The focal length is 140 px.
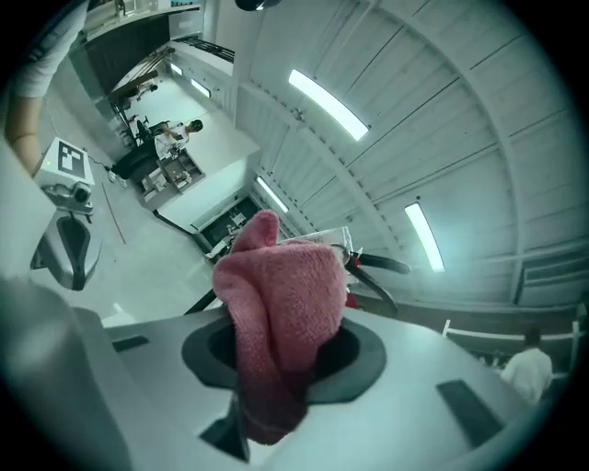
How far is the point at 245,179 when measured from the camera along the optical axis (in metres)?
3.984

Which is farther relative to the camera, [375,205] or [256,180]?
[256,180]

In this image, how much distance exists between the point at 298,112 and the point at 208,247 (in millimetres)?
4634

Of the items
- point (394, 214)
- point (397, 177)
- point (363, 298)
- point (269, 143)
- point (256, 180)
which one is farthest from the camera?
point (256, 180)

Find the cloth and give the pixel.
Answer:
(281, 314)

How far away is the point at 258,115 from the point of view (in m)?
2.432

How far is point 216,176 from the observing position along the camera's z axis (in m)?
2.763

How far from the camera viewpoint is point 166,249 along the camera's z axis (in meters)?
1.942

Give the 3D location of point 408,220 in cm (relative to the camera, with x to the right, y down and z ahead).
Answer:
(188.4, -23.0, 184.2)

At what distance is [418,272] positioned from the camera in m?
2.123

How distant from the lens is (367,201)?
7.060ft

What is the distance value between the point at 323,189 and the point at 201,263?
140.40 inches

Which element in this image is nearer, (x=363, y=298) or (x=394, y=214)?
(x=394, y=214)

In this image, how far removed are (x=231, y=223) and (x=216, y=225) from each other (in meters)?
0.541

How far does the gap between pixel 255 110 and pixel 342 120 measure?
7.344 feet

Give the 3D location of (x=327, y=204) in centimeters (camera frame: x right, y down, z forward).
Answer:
(81.3, -67.0, 301.5)

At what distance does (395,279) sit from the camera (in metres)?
2.846

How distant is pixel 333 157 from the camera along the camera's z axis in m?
2.060
